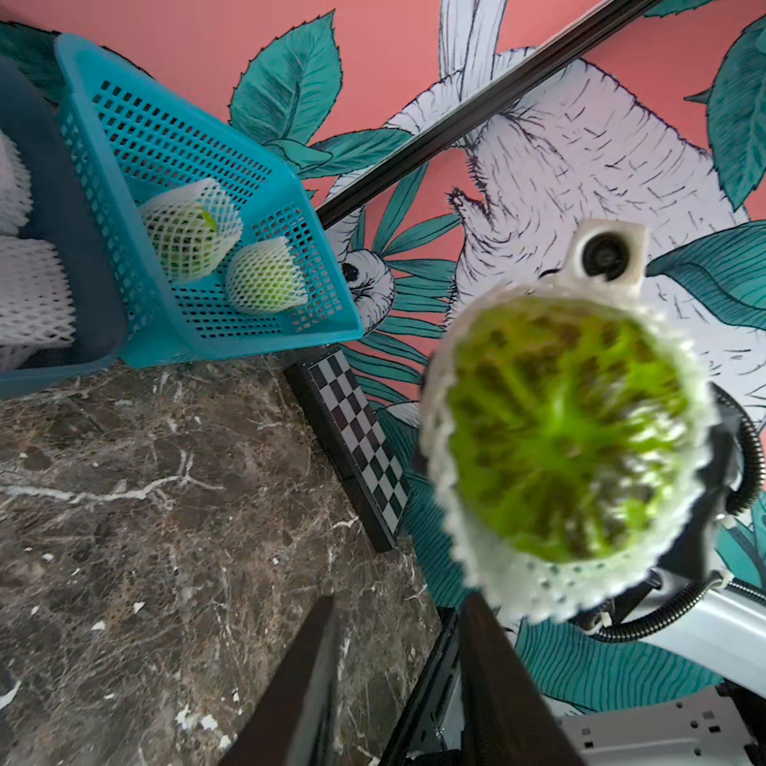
The straight-line distance between the gripper tips and the green custard apple at [609, 435] is 0.068 meters.
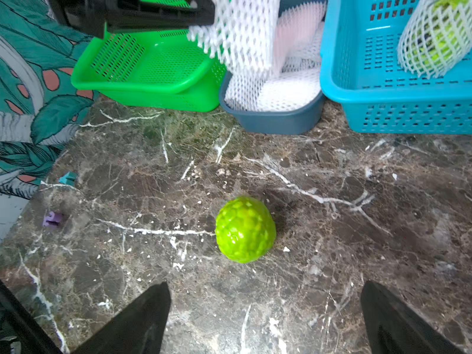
The straight-line distance between the gripper tips and the bare yellow-green custard apple at [245, 229] is 0.121 meters.
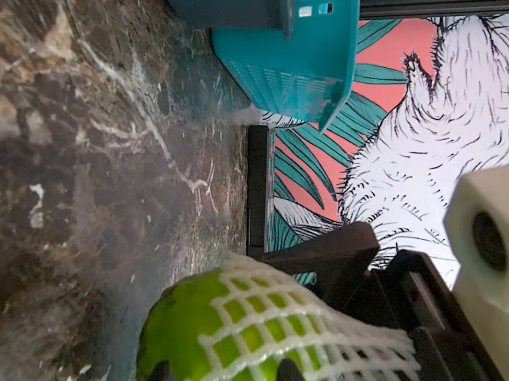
The straight-line distance between the gripper tips and the blue basket at [292, 69] is 0.214 meters.
